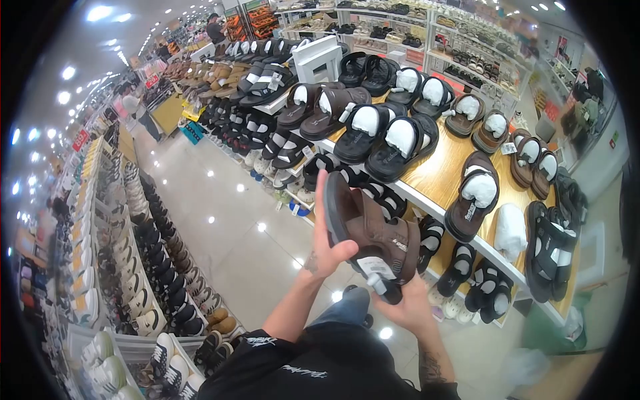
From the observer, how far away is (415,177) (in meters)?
0.46

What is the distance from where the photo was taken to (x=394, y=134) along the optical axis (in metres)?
0.42

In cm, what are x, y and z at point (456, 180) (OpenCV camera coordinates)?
(33.8, -7.8, 42.7)

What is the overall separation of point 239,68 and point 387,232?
2.818ft

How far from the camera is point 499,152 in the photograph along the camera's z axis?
433mm

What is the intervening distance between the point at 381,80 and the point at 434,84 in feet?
0.62

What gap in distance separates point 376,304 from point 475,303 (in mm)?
575

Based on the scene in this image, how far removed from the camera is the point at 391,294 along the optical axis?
308 millimetres

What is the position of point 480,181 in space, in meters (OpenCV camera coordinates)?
(0.319, -0.061, 0.318)

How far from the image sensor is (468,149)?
46.1 cm

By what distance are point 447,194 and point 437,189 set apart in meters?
0.03

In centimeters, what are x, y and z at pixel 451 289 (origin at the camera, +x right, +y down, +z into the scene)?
(48.9, 29.1, 61.7)

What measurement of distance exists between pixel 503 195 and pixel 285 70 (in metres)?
0.77

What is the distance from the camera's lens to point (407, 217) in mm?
775

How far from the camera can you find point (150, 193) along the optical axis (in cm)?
189.3

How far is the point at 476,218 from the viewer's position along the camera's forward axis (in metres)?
0.35

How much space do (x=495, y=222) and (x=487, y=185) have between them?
0.13 m

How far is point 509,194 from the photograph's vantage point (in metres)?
0.38
